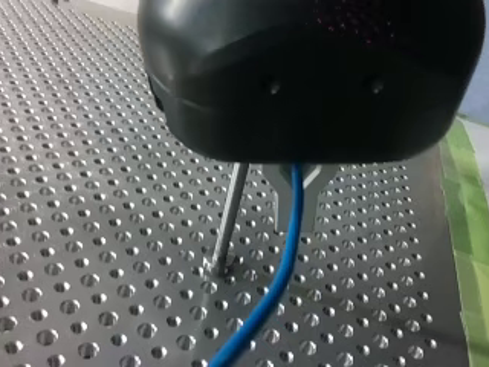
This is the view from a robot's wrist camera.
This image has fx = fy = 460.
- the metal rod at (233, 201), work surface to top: 7.2 cm
